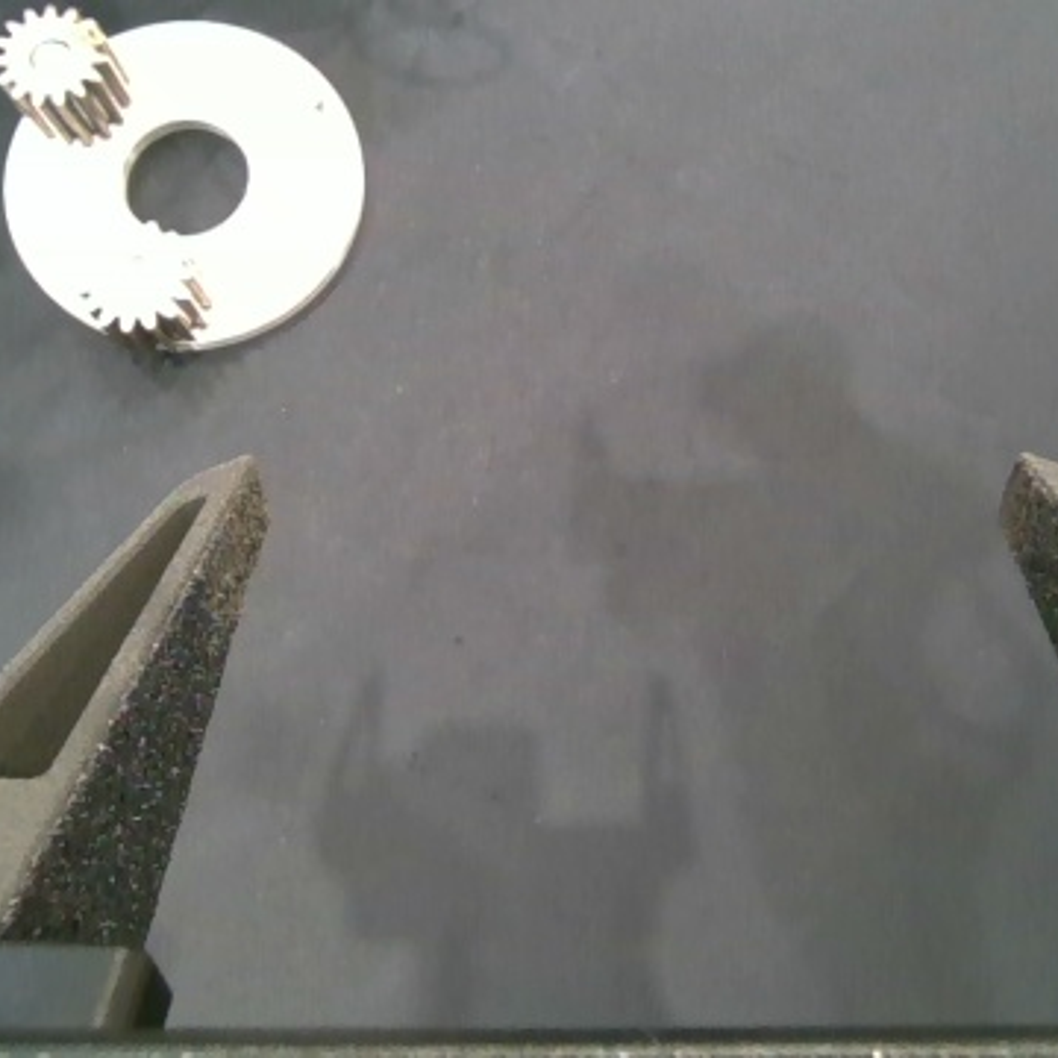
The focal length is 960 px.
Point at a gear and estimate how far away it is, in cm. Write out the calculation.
Pixel: (151, 304)
Edges: (118, 339), (190, 257)
Size in pixels = √((190 − 118)² + (339 − 257)²) = 109 px
Actual size ≈ 4.1 cm
Distance from the camera = focal length × actual size ÷ size in pixels = 960 × 4.1 ÷ 109 = 36.1 cm
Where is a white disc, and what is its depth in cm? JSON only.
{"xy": [221, 83], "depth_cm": 38.0}
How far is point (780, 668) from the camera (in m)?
0.362
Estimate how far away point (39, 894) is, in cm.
7.1
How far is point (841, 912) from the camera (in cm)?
34.8
